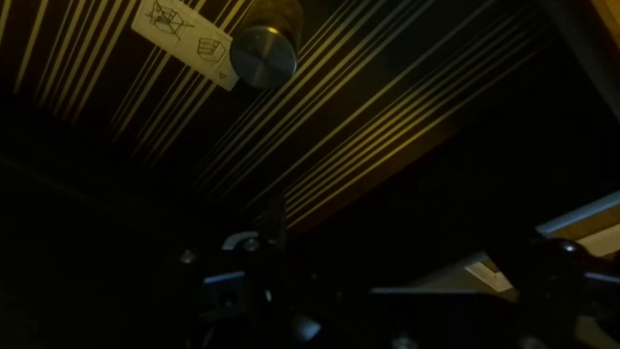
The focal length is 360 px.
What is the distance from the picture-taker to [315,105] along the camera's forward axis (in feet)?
1.18

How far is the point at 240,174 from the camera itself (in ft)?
1.42

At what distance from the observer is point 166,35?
1.049ft

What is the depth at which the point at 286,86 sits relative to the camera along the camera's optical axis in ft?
1.14

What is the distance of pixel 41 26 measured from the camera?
322mm

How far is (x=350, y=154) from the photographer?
0.40m

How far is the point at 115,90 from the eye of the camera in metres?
0.36

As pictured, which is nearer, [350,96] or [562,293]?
[562,293]

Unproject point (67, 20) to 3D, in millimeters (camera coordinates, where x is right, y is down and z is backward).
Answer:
(-213, -136, -316)

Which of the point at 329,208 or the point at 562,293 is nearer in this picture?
the point at 562,293

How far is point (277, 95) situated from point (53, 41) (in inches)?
8.28

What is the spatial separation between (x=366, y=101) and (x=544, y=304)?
0.949ft

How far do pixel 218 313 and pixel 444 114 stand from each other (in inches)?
12.14

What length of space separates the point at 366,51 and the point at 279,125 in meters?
0.12

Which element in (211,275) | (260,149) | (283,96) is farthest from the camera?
(260,149)

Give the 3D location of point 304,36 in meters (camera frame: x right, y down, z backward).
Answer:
(-0.005, -0.121, -0.312)

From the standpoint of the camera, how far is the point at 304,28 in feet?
1.01

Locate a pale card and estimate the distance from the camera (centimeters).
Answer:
(186, 41), 32.3 centimeters
